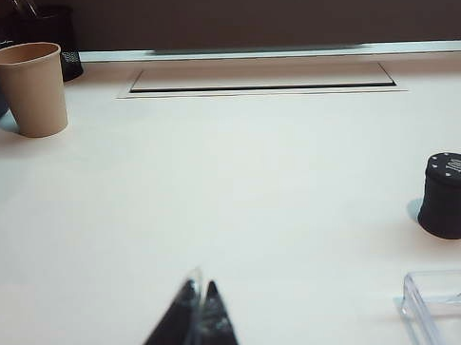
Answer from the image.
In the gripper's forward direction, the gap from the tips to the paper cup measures 36 centimeters.
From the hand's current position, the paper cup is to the left.
